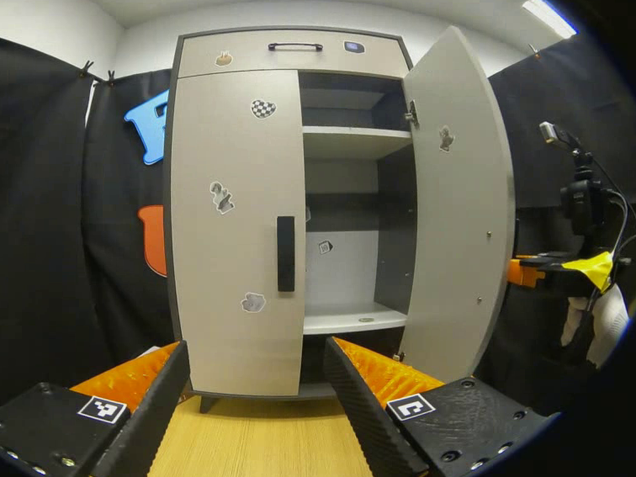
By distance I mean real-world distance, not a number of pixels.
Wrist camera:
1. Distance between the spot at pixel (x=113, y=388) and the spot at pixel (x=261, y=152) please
Roughly 457 mm.
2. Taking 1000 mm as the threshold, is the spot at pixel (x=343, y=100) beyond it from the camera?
No.
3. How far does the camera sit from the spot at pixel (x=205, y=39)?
Roughly 401 mm.
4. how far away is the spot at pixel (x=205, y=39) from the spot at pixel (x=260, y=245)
Roughly 533 mm.
